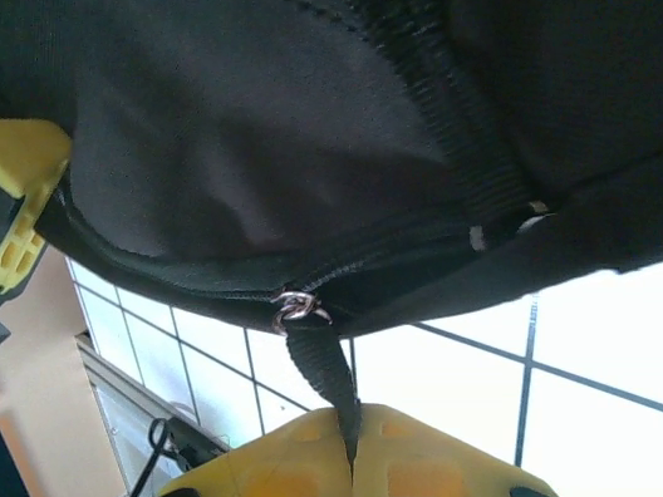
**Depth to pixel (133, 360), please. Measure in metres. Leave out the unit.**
0.530

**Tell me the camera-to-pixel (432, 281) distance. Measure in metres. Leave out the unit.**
0.104

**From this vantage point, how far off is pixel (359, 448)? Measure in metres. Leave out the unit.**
0.073

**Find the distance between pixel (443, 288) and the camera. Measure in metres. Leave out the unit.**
0.100

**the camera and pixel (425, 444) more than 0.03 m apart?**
yes

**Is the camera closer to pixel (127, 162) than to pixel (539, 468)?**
yes

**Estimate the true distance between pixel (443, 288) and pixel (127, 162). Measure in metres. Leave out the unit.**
0.119

